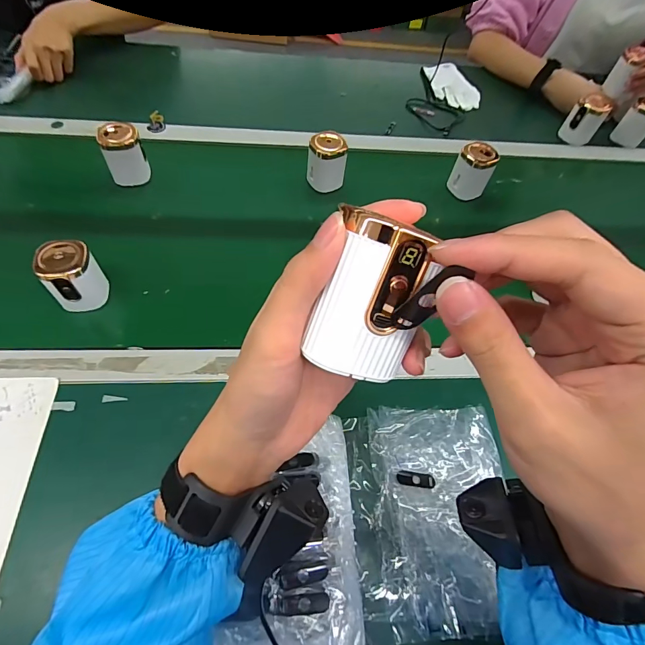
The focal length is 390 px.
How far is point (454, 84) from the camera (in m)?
0.847
